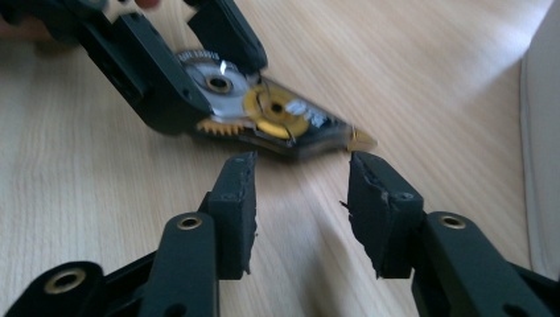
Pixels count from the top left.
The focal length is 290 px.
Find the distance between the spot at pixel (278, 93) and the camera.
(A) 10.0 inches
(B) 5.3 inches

(B) 5.3 inches

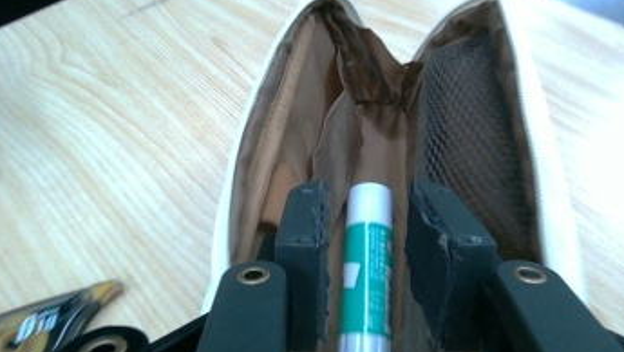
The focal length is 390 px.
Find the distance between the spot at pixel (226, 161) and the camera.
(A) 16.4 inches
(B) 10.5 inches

(B) 10.5 inches

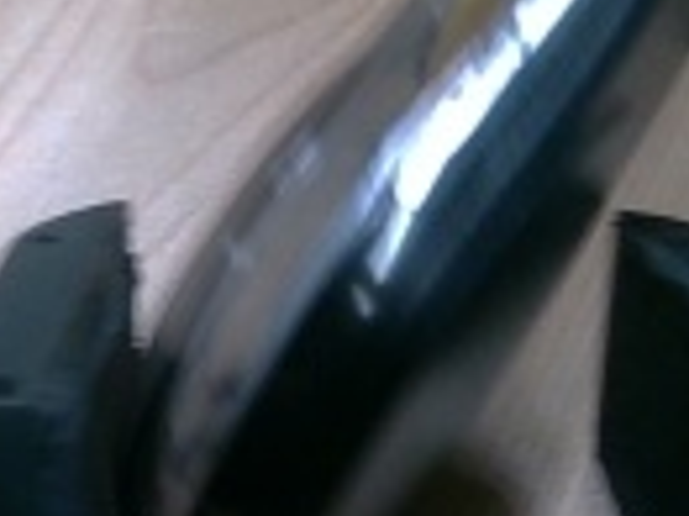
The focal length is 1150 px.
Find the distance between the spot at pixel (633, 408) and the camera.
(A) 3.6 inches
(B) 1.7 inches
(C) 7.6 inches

(A) 3.6 inches

